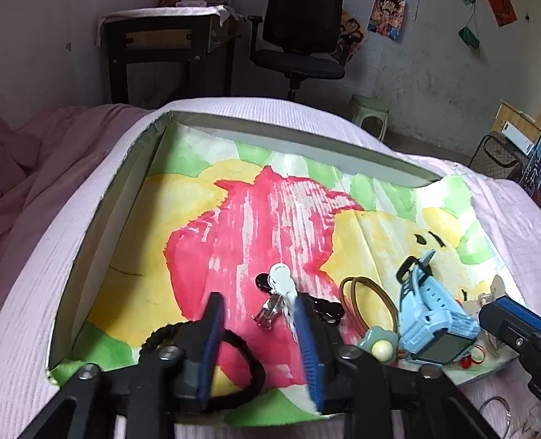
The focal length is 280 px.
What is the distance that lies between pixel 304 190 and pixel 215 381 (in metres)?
0.18

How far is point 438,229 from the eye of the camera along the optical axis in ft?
0.89

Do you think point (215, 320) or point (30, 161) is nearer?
point (215, 320)

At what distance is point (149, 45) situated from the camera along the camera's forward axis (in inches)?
28.04

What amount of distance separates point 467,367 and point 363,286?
106 millimetres

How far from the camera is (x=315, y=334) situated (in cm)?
9.0

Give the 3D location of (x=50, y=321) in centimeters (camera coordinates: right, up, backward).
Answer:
(-13.1, -6.0, -11.7)

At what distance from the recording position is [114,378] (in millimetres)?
65

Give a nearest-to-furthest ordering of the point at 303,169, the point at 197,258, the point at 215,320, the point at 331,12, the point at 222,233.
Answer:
1. the point at 215,320
2. the point at 197,258
3. the point at 222,233
4. the point at 303,169
5. the point at 331,12

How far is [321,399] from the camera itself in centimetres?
6.5

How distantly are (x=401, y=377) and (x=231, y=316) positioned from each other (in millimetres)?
99

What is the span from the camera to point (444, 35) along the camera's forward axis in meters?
1.50

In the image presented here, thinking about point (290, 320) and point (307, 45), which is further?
point (307, 45)

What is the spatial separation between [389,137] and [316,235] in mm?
2130

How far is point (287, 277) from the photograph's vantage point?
156 millimetres

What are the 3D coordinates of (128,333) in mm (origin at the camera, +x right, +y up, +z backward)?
(-69, -55, -114)

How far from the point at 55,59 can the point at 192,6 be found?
86.6cm

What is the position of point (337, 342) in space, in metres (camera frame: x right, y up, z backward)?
(0.023, -0.042, -0.085)

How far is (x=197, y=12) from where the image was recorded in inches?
24.54

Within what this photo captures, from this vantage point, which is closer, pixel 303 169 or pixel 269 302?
pixel 269 302

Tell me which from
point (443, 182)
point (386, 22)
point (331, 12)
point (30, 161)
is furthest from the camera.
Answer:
point (386, 22)

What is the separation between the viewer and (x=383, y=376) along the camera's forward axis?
0.217 feet

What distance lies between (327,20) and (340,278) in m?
1.75
